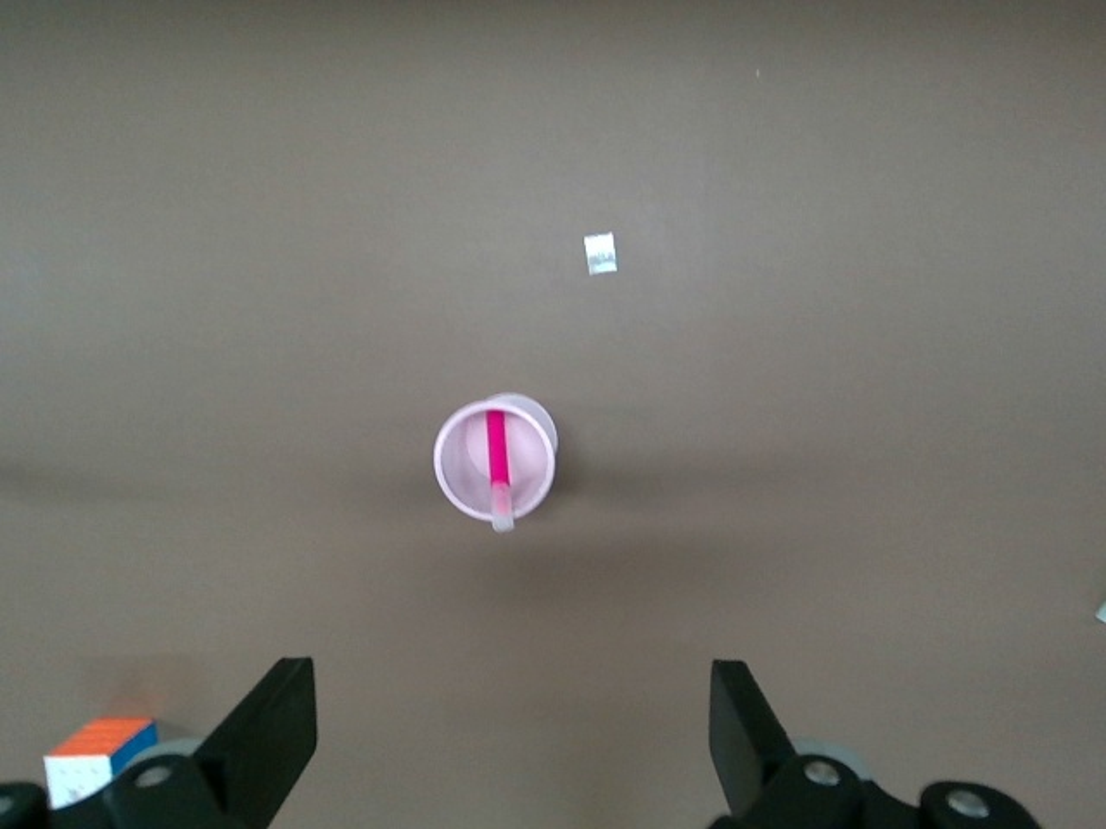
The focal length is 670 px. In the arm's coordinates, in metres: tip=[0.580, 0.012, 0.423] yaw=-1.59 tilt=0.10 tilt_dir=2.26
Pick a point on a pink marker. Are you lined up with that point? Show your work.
Pink marker: at (496, 418)
Where the gripper would land: (585, 417)
Offset right in the image ≈ -0.070 m
Offset up in the image ≈ 0.006 m
Image right, in the arm's axes = (cos(yaw), sin(yaw)) = (cos(-1.59), sin(-1.59)) = (-0.019, -1.000)
Image up, in the arm's axes = (-sin(yaw), cos(yaw)) = (1.000, -0.019)
Move = offset right · image right + offset up · image up = -0.070 · (-0.019, -1.000) + 0.006 · (1.000, -0.019) = (0.007, 0.070) m
Goal = tip + move = (0.580, 0.012) + (0.007, 0.070) = (0.587, 0.082) m
Length of the move = √(0.007² + 0.070²) = 0.070 m
Lined up (within 0.02 m)? 0.070 ≥ 0.02, so no
